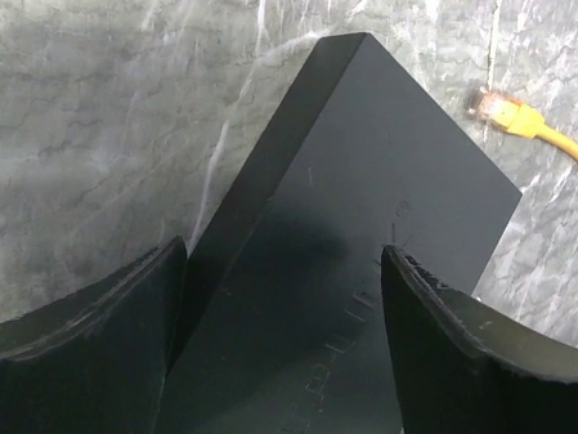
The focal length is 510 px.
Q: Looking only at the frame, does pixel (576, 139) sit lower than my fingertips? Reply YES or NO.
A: NO
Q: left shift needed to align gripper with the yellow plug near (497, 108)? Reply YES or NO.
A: NO
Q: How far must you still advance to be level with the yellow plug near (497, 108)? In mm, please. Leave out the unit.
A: 88
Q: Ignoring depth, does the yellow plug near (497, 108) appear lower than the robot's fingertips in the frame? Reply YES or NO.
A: NO
